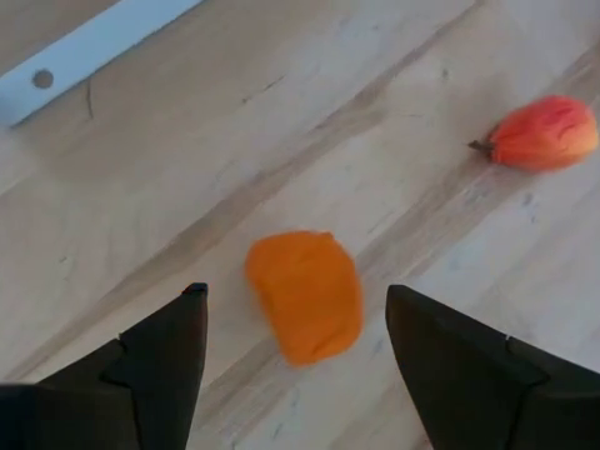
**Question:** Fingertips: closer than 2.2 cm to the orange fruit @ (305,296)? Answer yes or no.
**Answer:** yes

